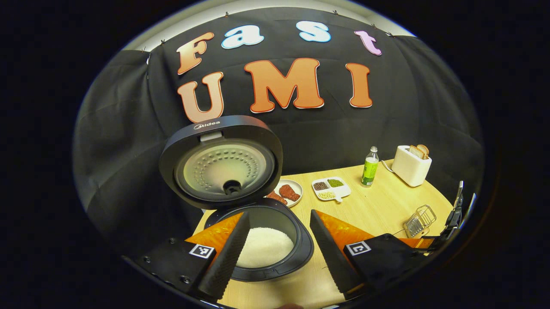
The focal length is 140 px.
In this image, the depth of point (176,168) is roughly 20 centimeters.
From the viewpoint of this photo, point (172,96) is 65 centimeters away.
Point (285,229) has a depth from the camera of 32 centimeters.
From where the picture was taken, point (265,84) is about 57 centimeters away.
Point (176,168) and point (232,144) are 11 centimeters apart.
Of the two, point (232,144) and point (169,216), the one nearest the camera is point (232,144).
